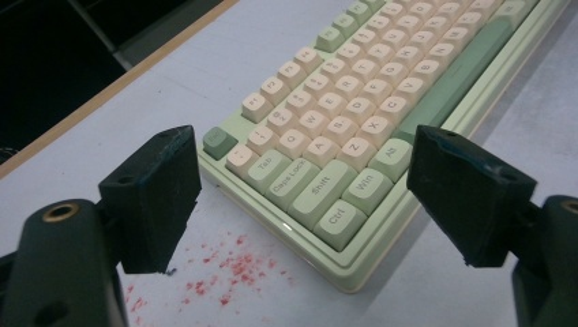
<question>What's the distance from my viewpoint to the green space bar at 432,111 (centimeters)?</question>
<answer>Approximately 17 cm.</answer>
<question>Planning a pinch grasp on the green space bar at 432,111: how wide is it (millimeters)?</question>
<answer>I'd say 17 mm.</answer>
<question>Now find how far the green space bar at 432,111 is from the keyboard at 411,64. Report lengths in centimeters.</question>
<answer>My estimate is 5 cm.</answer>
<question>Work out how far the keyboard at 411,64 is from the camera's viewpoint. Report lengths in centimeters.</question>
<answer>Depth: 20 cm.</answer>
